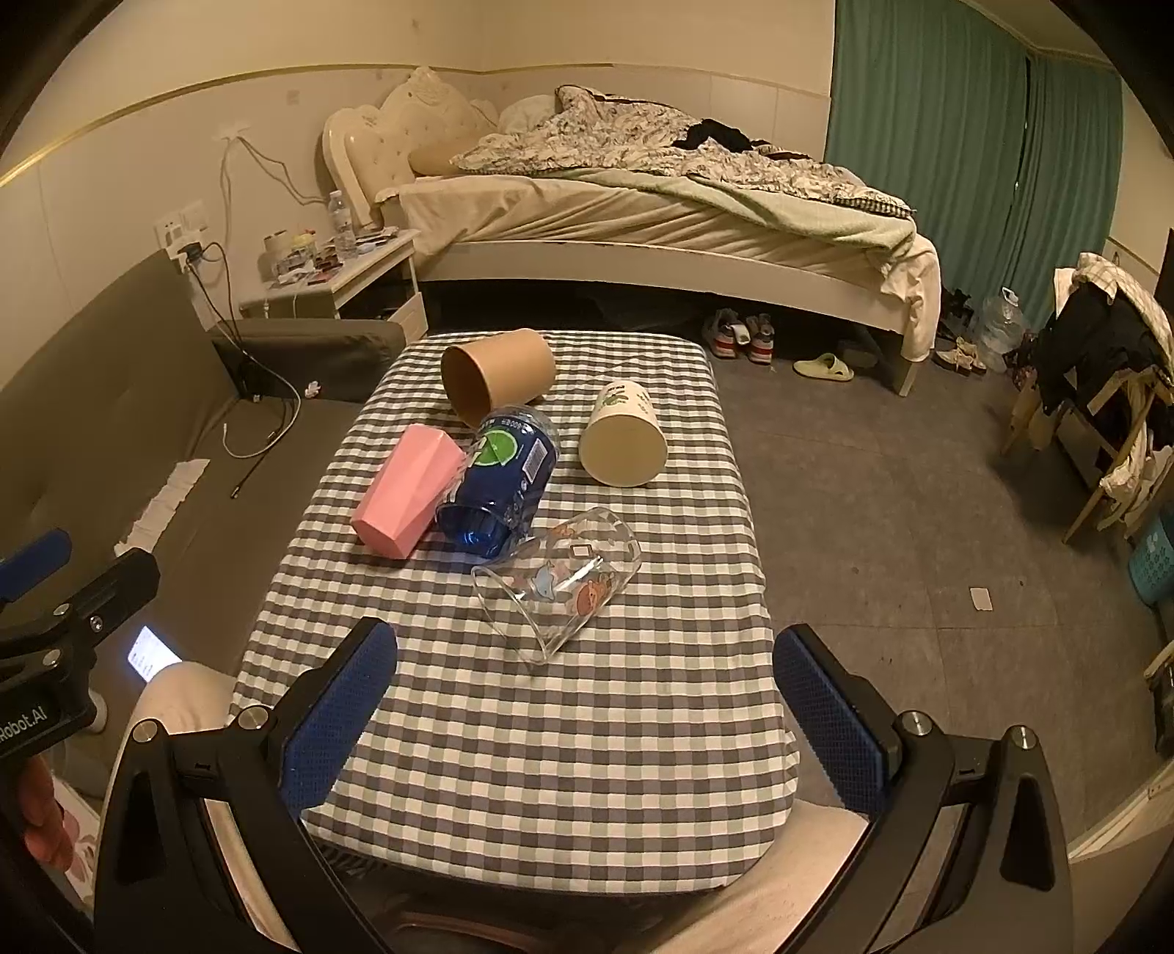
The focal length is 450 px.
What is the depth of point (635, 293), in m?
1.657
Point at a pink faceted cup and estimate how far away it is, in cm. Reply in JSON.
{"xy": [408, 494], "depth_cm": 31.9}
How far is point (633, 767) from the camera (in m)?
0.236
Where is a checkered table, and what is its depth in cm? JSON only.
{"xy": [588, 771], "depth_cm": 23.4}
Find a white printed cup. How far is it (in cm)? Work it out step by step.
Pixel: (624, 435)
Edges: (578, 451), (657, 422)
Span in pixels = √((657 - 578)² + (451 - 422)²) = 84 px
True span ≈ 6.8 cm
Depth = focal length × true span / span in pixels = 450 × 6.8 / 84 = 36.4 cm
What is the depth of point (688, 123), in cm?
137.2
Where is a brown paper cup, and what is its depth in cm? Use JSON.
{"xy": [497, 373], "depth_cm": 39.3}
